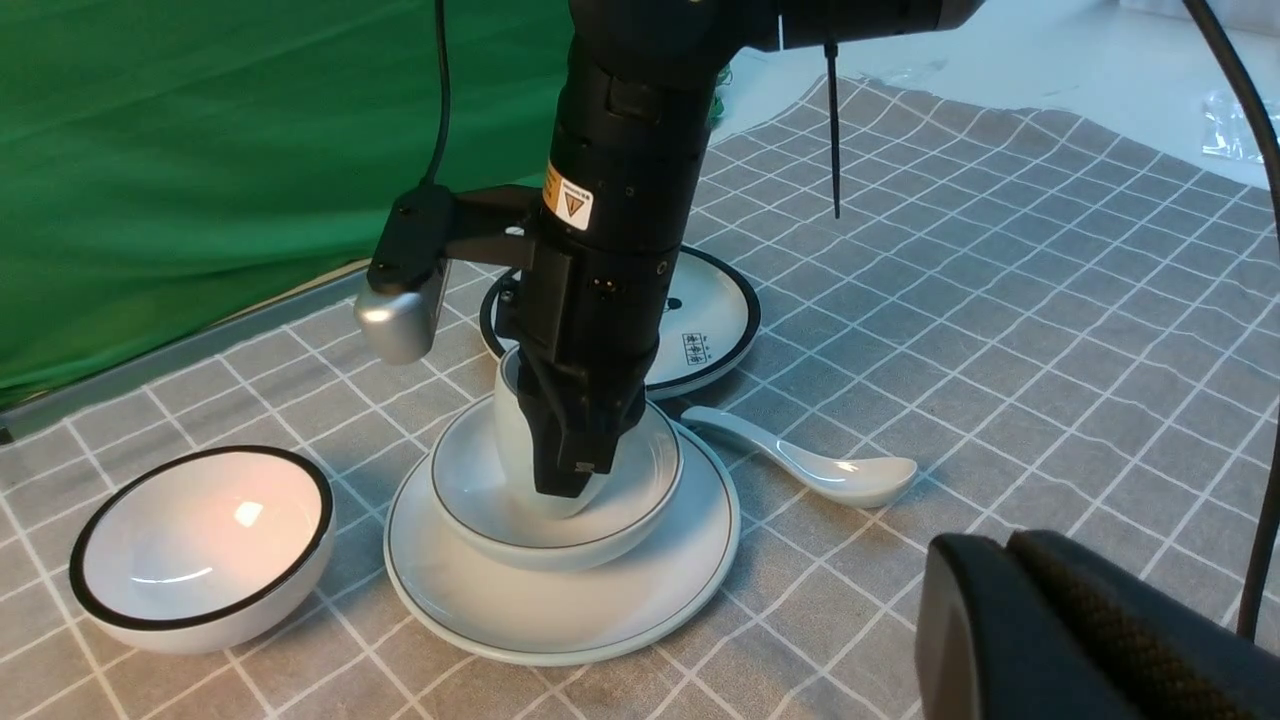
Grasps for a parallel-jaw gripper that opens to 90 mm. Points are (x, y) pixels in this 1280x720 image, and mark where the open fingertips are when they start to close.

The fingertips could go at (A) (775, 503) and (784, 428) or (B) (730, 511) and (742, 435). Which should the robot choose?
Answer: A

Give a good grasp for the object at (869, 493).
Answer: [[770, 488], [798, 441]]

